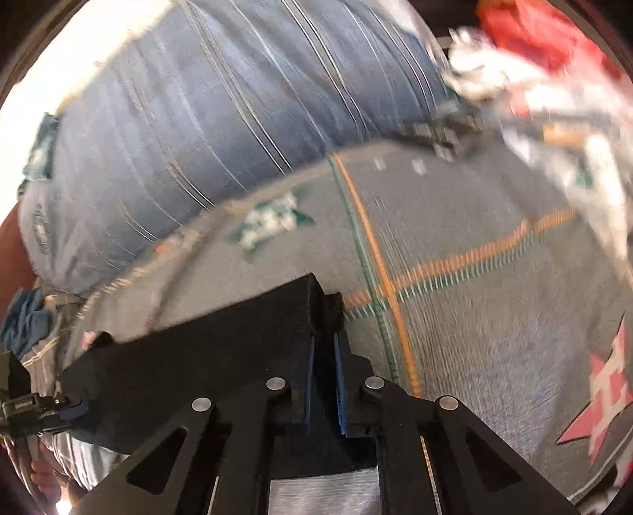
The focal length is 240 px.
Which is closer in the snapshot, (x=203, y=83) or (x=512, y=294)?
(x=512, y=294)

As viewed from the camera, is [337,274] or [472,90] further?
[472,90]

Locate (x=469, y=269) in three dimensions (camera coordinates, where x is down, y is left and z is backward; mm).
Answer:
(-1, -98, -142)

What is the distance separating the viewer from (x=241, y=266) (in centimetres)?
22.2

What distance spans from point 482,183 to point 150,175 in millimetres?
493

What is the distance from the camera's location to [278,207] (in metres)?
0.266

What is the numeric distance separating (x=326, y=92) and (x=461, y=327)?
0.357 metres

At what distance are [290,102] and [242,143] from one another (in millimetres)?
98

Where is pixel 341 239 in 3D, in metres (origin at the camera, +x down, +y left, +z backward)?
(-0.026, -0.016, -0.197)

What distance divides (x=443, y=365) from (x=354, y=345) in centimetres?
5.5

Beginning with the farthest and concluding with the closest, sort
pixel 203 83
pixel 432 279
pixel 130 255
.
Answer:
pixel 130 255 → pixel 203 83 → pixel 432 279

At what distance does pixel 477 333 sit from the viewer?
4.71 inches

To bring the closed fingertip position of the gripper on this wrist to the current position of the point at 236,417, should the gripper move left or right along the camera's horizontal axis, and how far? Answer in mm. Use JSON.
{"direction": "left", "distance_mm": 27}

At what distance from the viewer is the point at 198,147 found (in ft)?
1.062

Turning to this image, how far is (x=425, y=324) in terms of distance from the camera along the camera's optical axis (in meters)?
0.135

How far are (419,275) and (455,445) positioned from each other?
11.9cm

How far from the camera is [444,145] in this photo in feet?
0.692

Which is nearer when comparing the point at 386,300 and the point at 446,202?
the point at 386,300

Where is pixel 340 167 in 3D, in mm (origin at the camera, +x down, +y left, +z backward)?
(-126, -22, -279)

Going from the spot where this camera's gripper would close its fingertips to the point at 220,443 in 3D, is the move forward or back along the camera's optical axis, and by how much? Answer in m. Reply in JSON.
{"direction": "back", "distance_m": 0.072}

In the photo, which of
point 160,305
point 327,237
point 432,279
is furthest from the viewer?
point 160,305

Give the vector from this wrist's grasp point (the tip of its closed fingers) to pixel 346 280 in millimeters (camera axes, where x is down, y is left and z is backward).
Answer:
(-30, -16, -42)

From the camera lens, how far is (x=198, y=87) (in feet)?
0.884

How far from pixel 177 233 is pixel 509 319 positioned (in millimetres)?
471

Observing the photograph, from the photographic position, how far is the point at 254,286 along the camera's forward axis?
0.199 meters

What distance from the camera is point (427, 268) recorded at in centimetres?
15.4

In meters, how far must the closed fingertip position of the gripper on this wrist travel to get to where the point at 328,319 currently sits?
0.022
